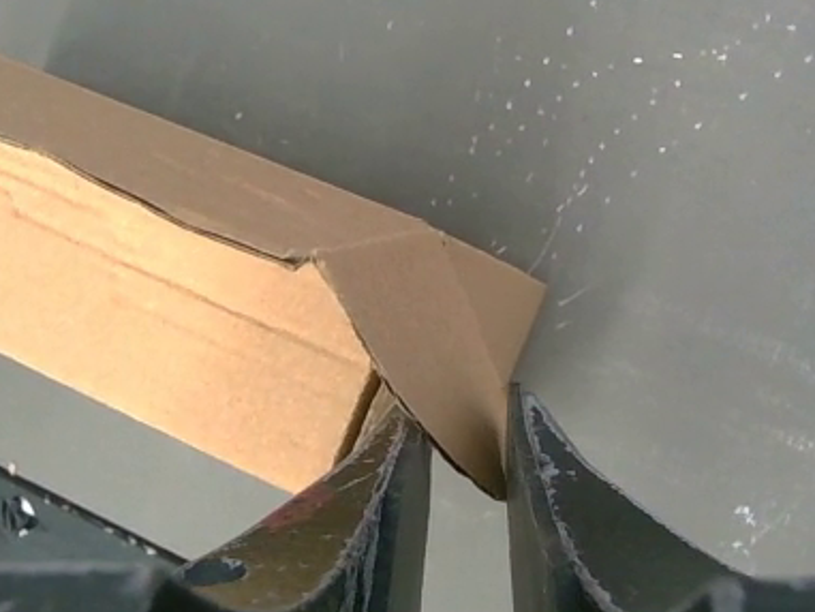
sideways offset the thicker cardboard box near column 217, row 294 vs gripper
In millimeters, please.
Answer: 53 mm to the left
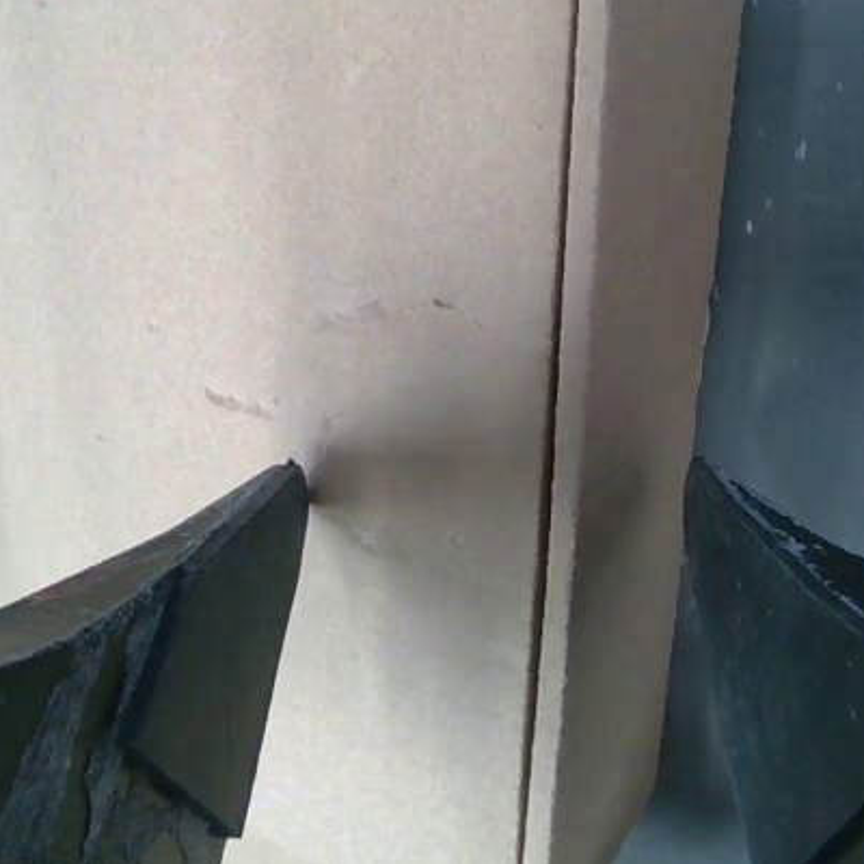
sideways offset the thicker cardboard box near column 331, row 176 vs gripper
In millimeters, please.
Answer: 25 mm to the left
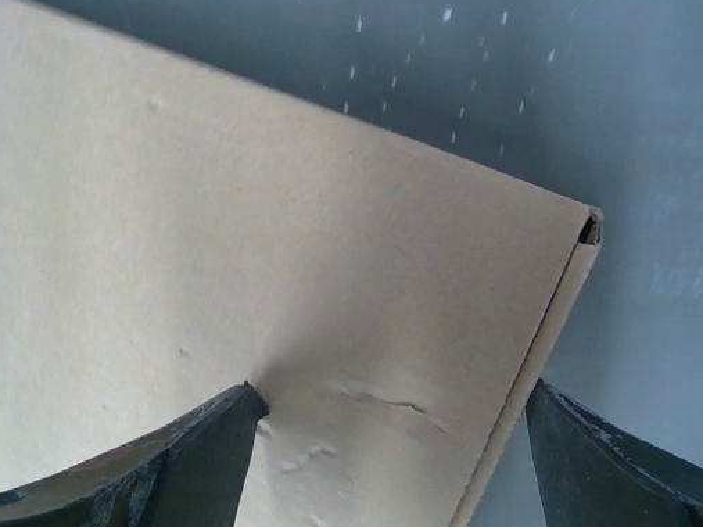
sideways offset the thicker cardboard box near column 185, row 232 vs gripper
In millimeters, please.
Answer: 57 mm to the left
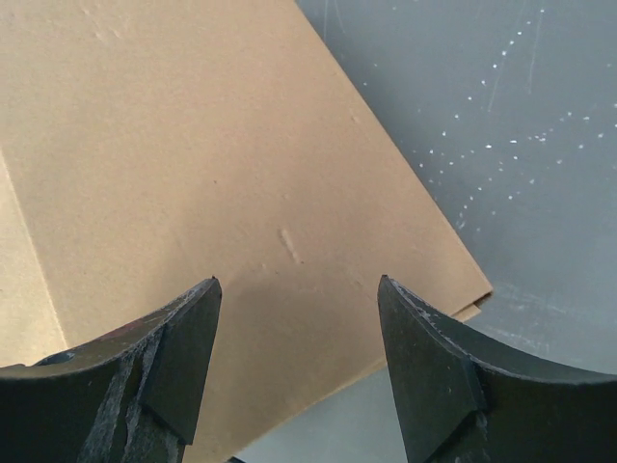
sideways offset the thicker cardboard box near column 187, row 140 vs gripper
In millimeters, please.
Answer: 59 mm to the left
